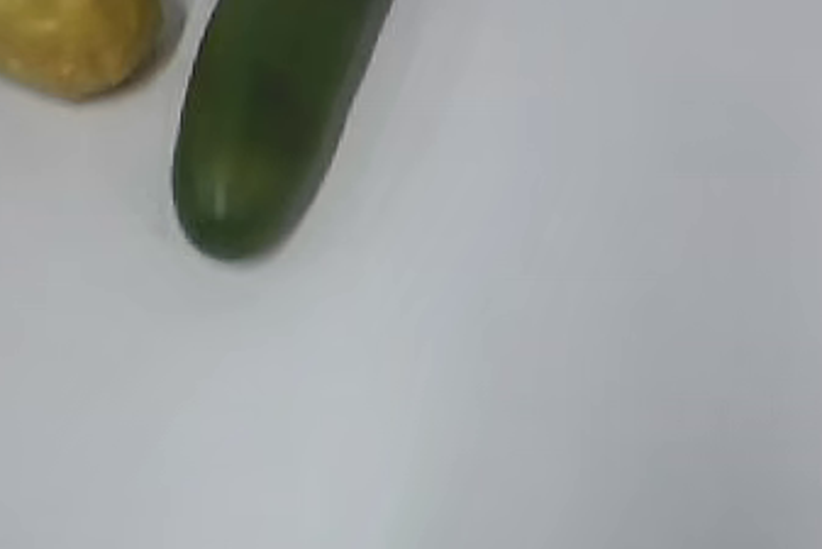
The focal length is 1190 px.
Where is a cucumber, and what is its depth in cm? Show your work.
Pixel: (306, 1)
Opposite edges: (205, 33), (355, 91)
Size in pixels = sqrt((355 - 205)^2 + (91 - 33)^2) = 161 px
Real size: about 5.3 cm
Distance = focal length * real size / size in pixels = 1190 * 5.3 / 161 = 39.2 cm
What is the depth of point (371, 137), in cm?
40.0
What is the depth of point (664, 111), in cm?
39.6
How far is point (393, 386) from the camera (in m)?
0.359
